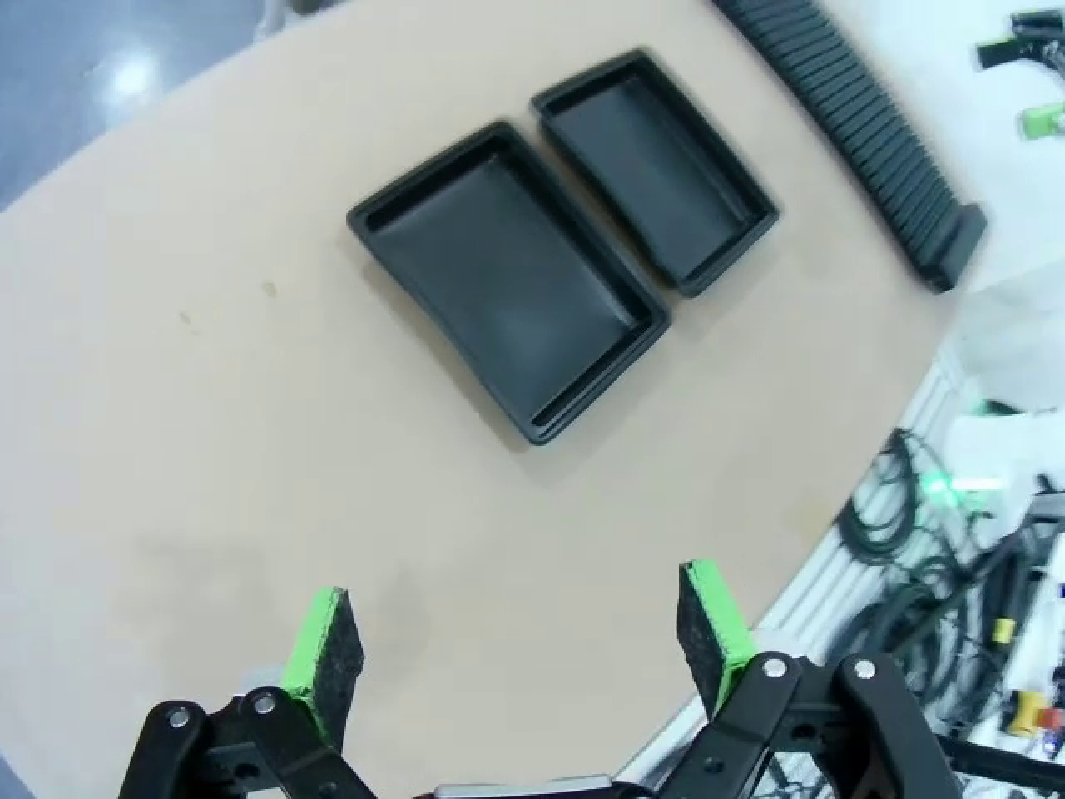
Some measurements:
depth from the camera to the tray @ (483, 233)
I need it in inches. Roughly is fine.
Somewhere near 16 inches.
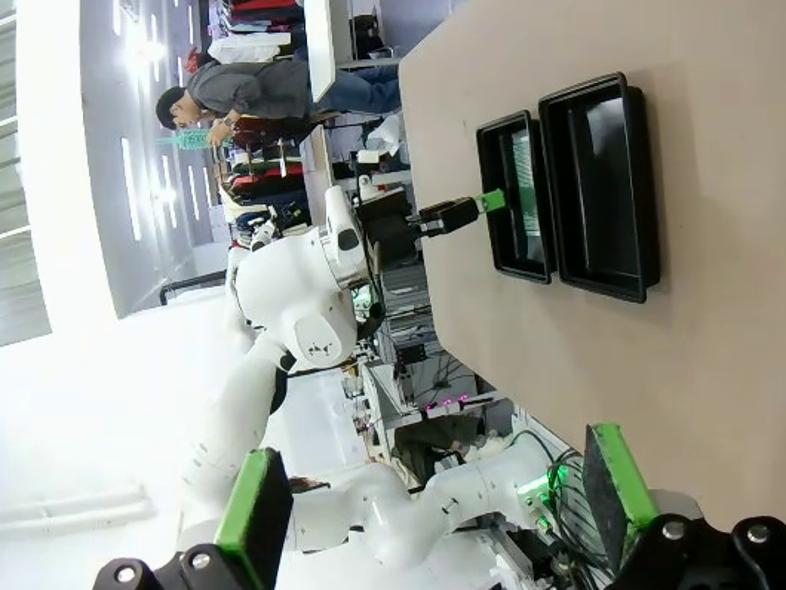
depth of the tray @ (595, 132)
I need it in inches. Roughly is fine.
Somewhere near 19 inches.
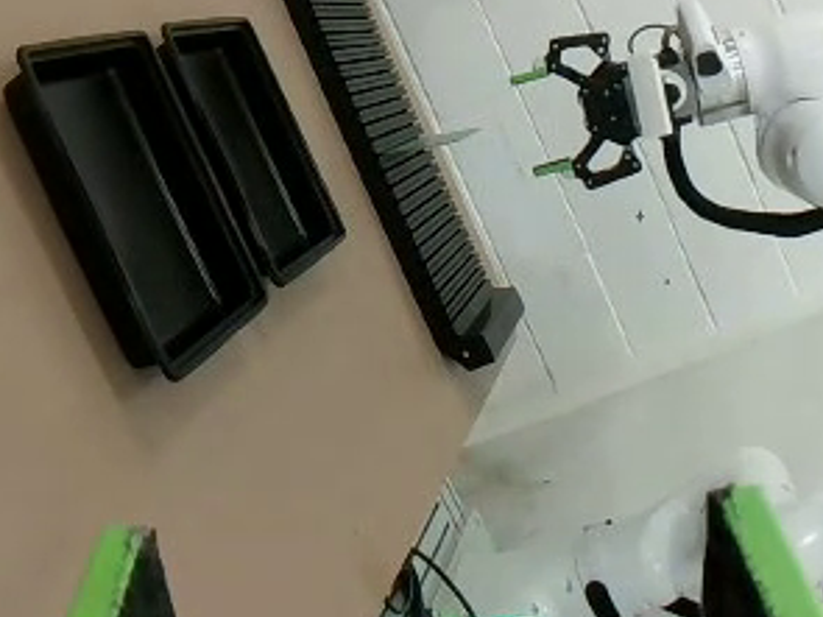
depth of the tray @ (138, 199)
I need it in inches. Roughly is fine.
Somewhere near 23 inches.
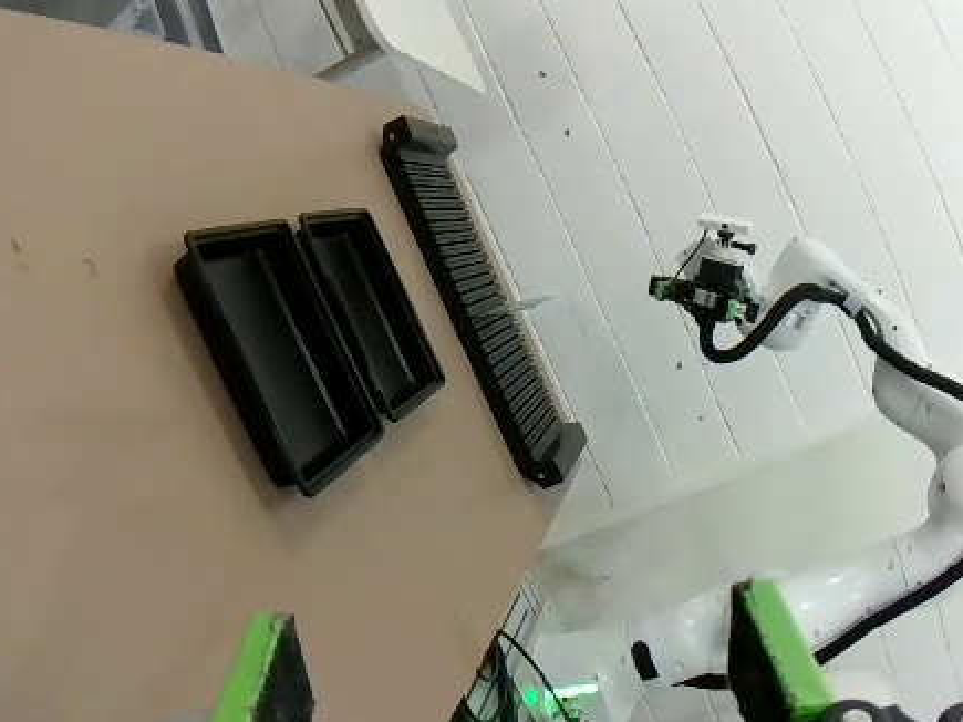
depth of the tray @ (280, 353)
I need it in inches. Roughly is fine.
Somewhere near 23 inches.
